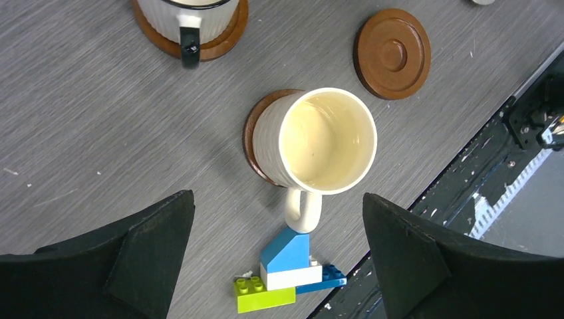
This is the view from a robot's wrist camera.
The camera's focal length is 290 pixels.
1. The point at (x=322, y=222) is how far from the camera, in centimeters? Reply in plain English.
Roughly 35.3 centimetres.
2. The point at (x=484, y=38) is how far from the camera, in centimeters? Reply in plain English.
Roughly 40.9 centimetres.
3. The point at (x=184, y=264) is how far from the camera, in centimeters? Reply in plain English.
Roughly 30.5 centimetres.
